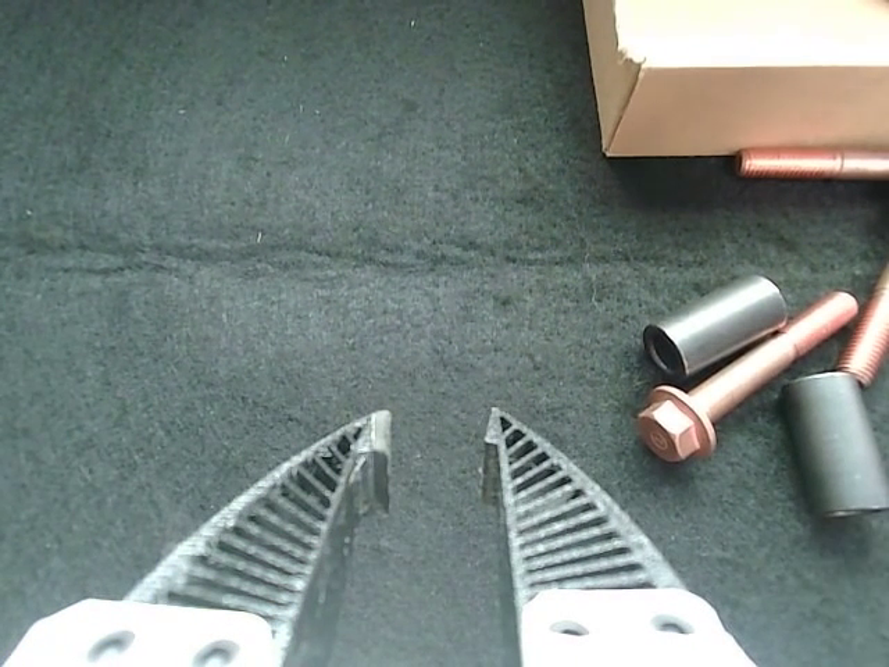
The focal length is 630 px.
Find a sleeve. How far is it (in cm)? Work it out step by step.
Location: (714, 323)
Endpoints: (701, 299), (730, 354)
Size in the image = sqrt((730 - 701)^2 + (354 - 299)^2) = 62 px
True size ≈ 1.5 cm
Distance from the camera = focal length * true size / size in the image = 630 * 1.5 / 62 = 15.2 cm
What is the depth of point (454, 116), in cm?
19.9
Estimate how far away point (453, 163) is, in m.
0.19
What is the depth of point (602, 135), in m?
0.19
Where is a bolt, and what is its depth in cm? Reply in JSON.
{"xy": [749, 378], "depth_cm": 15.6}
